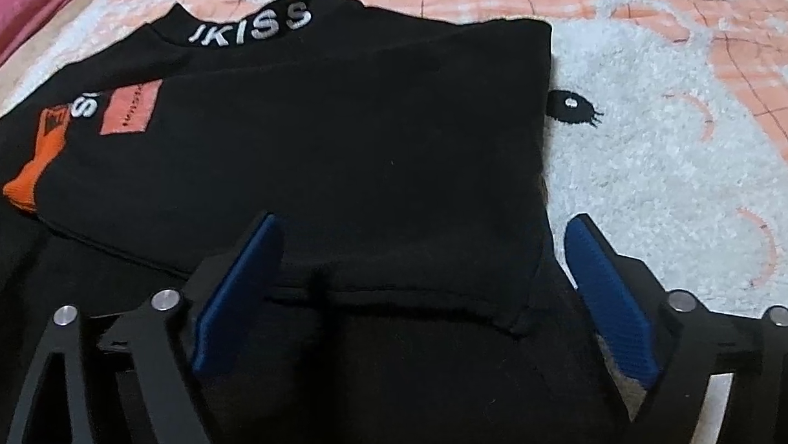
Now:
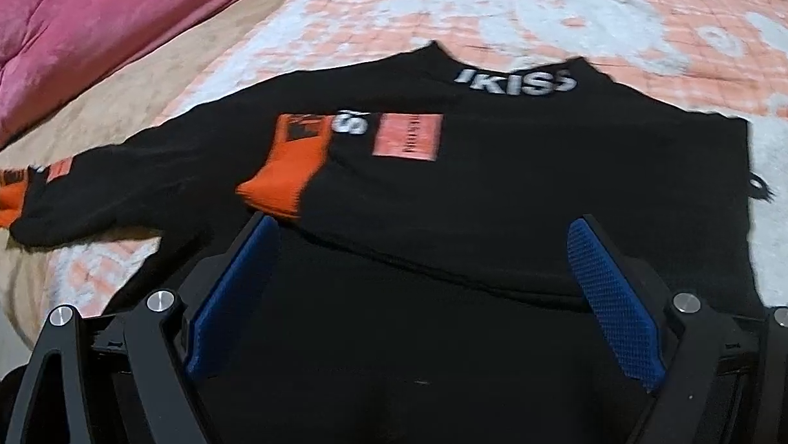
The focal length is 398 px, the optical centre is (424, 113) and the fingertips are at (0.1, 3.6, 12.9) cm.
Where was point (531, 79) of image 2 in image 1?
[258, 22]
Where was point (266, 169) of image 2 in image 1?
[26, 167]
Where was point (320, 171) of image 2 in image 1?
[53, 160]
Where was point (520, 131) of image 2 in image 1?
[243, 83]
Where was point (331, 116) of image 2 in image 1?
[72, 103]
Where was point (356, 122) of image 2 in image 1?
[88, 104]
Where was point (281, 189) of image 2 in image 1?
[26, 183]
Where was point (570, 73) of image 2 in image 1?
[306, 6]
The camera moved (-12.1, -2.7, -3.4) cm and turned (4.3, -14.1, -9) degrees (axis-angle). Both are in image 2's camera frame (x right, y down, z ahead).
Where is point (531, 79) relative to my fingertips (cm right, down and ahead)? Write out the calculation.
In image 1: (258, 22)
Lens distortion: too large to triangulate
Estimated depth ~ 30.1 cm
Right of the camera ~ 8.3 cm
Down from the camera ~ -2.6 cm
Offset = (right, down, depth) - fingertips = (8.3, -2.6, 30.1) - (0.1, 3.6, 12.9) = (8.2, -6.2, 17.2) cm
Would the fingertips close on that exact spot? no
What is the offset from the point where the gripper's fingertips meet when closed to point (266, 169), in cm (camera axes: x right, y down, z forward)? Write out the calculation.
In image 1: (26, 167)
Lens distortion: too large to triangulate
Estimated depth ~ 26.4 cm
Right of the camera ~ -11.3 cm
Down from the camera ~ 4.0 cm
Offset = (right, down, depth) - fingertips = (-11.3, 4.0, 26.4) - (0.1, 3.6, 12.9) = (-11.4, 0.4, 13.5) cm
Would the fingertips close on that exact spot? no
